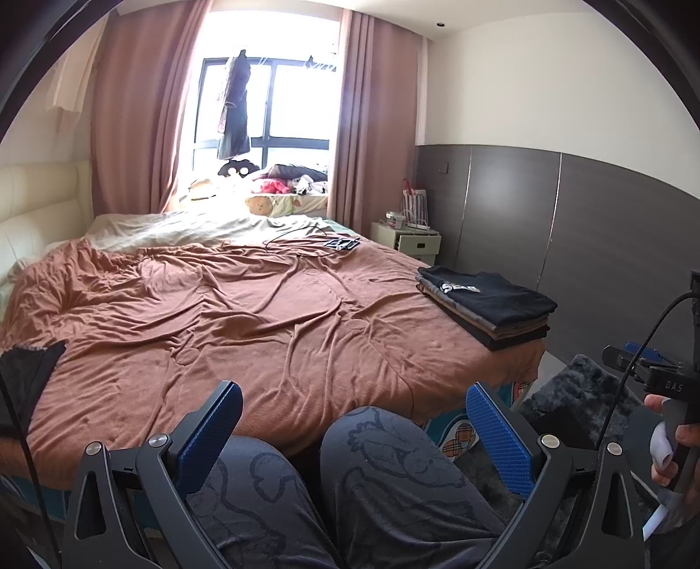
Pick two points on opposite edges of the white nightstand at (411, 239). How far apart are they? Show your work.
Physical size ~ 55.7 cm
Edges: (371, 225), (438, 250)
Size in the image = sqrt((438 - 371)**2 + (250 - 225)**2) = 72 px
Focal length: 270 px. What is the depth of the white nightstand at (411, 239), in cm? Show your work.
Depth = focal length * physical size / size in the image = 270 * 55.7 / 72 = 208.9 cm
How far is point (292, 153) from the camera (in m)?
2.524
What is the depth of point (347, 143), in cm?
178.9
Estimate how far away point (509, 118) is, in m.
1.237
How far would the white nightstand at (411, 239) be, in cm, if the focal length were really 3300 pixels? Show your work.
Depth = focal length * physical size / size in the image = 3300 * 55.7 / 72 = 2552.9 cm
